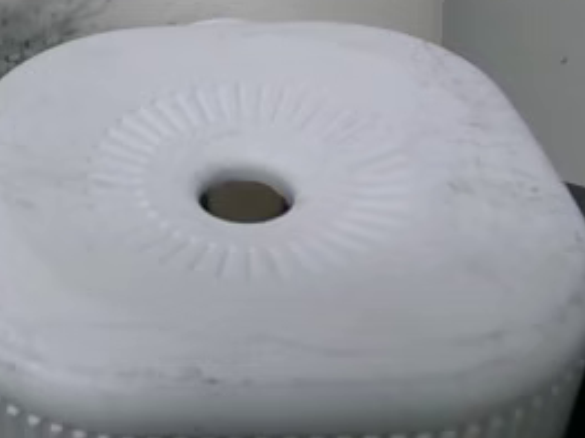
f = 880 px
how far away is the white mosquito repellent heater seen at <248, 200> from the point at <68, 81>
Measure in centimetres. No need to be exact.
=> roughly 2 cm
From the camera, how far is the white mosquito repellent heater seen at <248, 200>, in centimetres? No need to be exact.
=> roughly 8 cm
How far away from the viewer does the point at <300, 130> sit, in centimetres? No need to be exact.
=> roughly 9 cm
